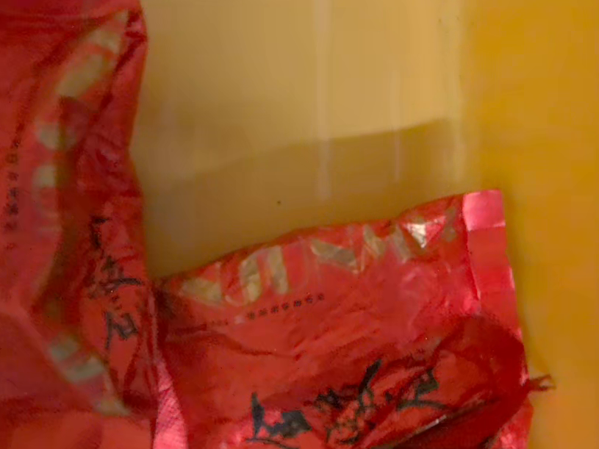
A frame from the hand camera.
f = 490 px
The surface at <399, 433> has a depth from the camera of 12 centimeters.
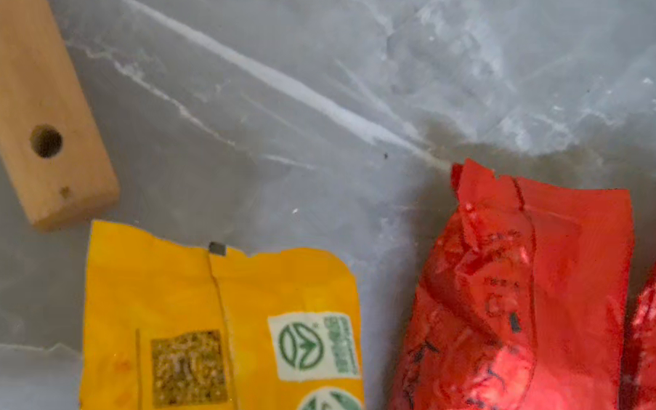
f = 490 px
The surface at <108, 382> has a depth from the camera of 7 centimeters.
